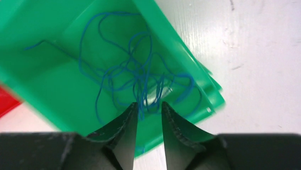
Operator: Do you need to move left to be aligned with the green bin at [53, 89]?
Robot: Yes.
